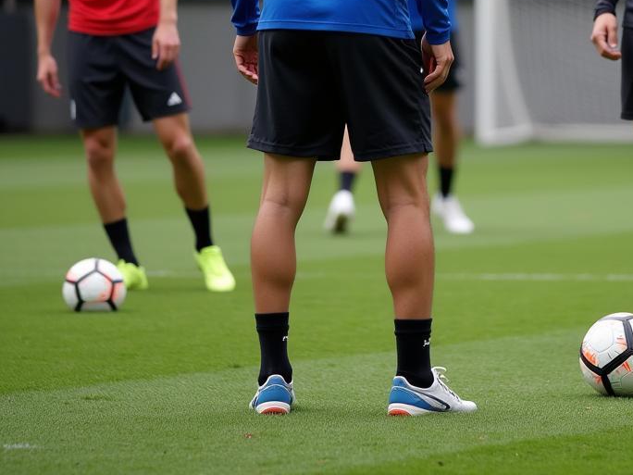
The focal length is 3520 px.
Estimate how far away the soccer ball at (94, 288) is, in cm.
1445.3
